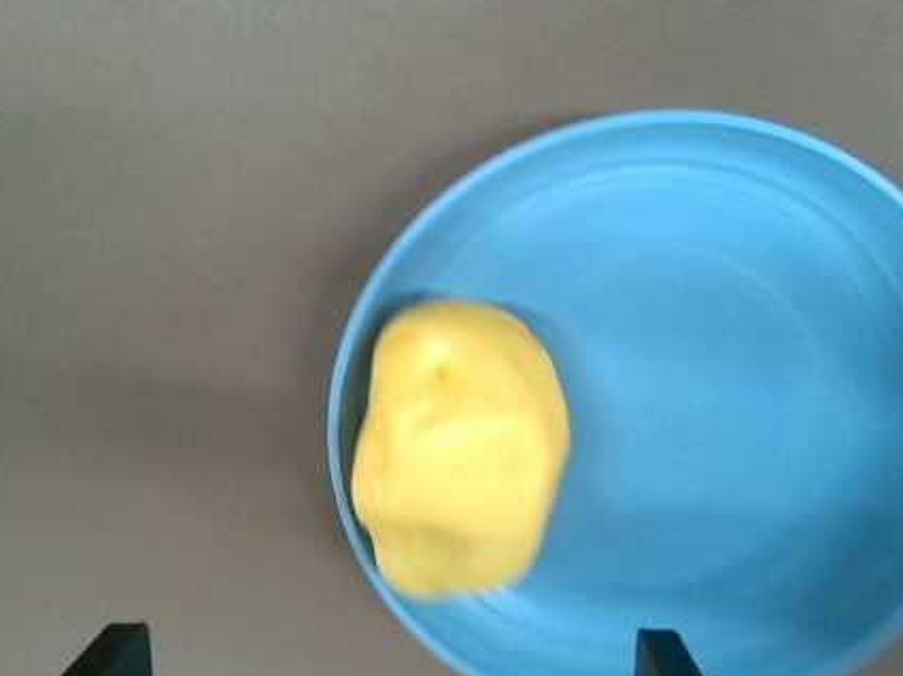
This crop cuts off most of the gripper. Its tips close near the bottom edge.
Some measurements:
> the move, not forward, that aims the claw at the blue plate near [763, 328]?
Right by 10.8 cm; up by 5.5 cm
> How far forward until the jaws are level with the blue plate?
9.9 cm
